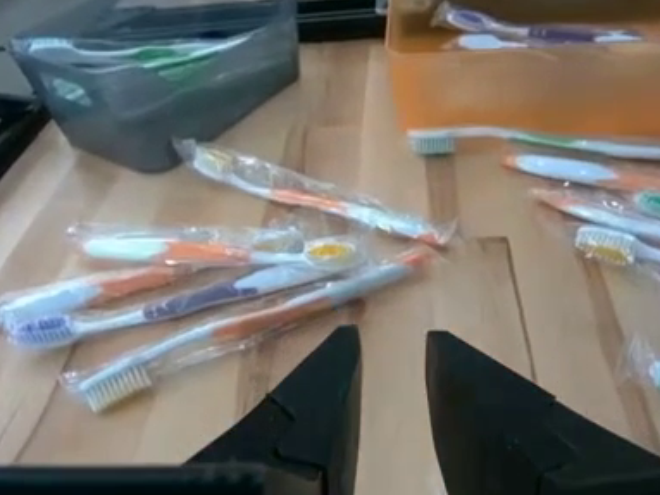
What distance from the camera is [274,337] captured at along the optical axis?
0.28 meters

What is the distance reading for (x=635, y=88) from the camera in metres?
0.35

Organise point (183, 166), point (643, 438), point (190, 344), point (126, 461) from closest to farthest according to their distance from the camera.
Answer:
point (643, 438), point (126, 461), point (190, 344), point (183, 166)

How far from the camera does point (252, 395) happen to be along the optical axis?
0.845 ft

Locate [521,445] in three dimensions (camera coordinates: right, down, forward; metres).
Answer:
(0.022, 0.023, 0.063)

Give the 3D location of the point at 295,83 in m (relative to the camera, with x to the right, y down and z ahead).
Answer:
(-0.029, -0.139, 0.476)

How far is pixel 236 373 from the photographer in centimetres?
26.8

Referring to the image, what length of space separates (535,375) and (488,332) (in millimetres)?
30

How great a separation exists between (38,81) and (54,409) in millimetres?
247

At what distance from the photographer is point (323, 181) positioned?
1.213 ft

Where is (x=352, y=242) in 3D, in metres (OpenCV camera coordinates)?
(0.011, -0.003, 0.278)

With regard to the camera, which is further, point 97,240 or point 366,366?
point 97,240

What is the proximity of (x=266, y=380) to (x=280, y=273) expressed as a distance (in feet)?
0.19

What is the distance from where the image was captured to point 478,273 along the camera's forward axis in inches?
11.62

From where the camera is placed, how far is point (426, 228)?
31.5 cm

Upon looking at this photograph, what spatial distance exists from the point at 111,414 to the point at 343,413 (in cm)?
22.1

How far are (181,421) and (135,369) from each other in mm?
37

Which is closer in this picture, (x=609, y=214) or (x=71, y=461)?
(x=71, y=461)

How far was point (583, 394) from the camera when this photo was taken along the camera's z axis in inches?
9.30

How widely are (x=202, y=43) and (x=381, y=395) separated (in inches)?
13.00

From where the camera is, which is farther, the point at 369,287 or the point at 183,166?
the point at 183,166

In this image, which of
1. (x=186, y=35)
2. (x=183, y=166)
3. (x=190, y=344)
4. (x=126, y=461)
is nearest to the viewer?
(x=126, y=461)

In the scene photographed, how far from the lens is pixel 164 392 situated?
10.42 inches
